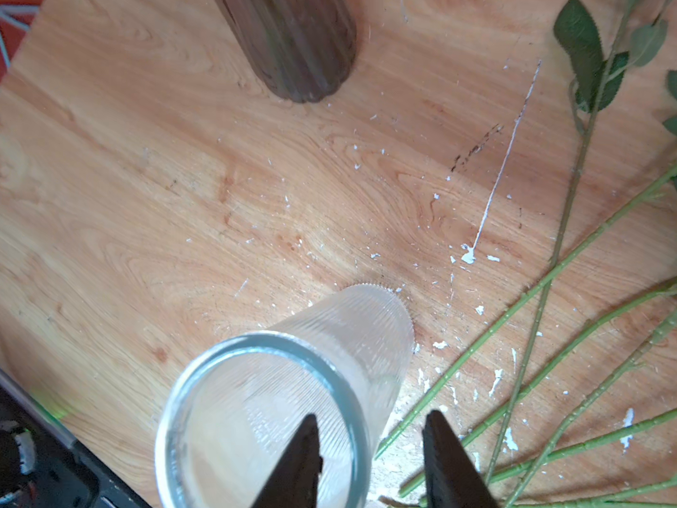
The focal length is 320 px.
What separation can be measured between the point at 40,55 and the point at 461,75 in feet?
1.577

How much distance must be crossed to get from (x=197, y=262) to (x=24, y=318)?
212 mm

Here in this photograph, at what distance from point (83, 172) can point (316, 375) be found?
16.13 inches

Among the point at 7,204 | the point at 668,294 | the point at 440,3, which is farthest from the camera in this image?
the point at 7,204

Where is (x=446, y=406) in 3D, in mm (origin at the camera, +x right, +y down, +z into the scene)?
(94, 123, 270)

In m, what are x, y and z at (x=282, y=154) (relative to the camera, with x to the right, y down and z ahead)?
(-0.054, -0.092, 0.324)

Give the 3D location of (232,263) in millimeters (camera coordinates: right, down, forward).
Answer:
(-102, 8, 331)

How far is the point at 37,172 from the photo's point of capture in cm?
39.9

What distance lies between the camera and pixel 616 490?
23.4 cm

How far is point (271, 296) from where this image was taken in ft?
1.044

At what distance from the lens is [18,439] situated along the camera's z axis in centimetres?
36.1

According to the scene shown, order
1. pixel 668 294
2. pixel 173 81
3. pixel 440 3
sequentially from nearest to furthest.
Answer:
pixel 668 294, pixel 440 3, pixel 173 81

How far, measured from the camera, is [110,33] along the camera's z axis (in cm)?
38.7

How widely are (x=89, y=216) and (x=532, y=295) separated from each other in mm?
450

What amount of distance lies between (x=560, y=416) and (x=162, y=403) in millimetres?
365

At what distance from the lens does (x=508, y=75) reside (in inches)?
10.66

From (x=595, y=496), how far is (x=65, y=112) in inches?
24.68

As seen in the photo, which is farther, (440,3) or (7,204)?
(7,204)

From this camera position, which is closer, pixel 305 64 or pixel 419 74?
pixel 305 64

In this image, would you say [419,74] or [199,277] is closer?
[419,74]

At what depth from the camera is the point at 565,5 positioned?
258 millimetres

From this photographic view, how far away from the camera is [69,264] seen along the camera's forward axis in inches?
14.97

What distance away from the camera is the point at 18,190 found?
0.404 m
